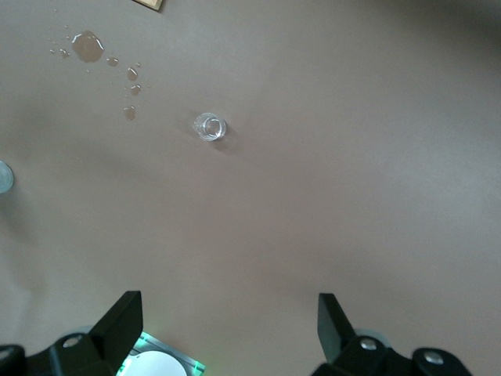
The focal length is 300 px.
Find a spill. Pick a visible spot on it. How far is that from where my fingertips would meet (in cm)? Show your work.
Where the fingertips would meet: pixel (232, 299), depth ≈ 16.4 cm
Spill: pixel (88, 46), depth ≈ 58.4 cm
Forward = object depth - fingertip depth = 58.4 - 16.4 = 42.0 cm
Right of the fingertips ≈ -30.9 cm
Down from the fingertips ≈ -33.8 cm
Straight-line distance = sqrt(forward^2 + right^2 + down^2) = sqrt(42.0^2 + (-30.9)^2 + (-33.8)^2) = 62.1 cm
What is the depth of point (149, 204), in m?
0.631
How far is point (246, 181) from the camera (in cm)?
60.2
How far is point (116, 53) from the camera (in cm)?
58.1
